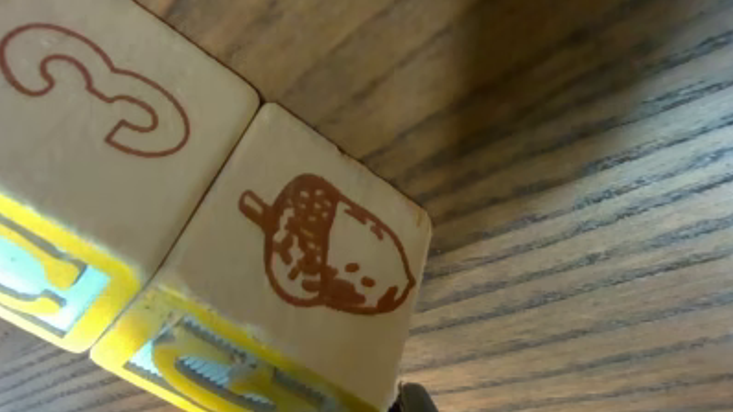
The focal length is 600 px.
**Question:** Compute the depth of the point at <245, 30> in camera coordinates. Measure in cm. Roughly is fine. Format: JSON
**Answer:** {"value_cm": 8}

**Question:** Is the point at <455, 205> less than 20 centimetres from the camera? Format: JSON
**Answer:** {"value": true}

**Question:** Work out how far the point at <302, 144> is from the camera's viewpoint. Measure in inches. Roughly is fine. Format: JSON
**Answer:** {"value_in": 3}

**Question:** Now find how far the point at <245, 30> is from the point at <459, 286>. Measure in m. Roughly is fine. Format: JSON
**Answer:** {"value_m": 0.05}

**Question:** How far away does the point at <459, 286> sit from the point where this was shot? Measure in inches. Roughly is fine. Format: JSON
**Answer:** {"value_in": 4}

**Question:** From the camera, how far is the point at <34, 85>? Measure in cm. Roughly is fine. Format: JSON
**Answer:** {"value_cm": 7}

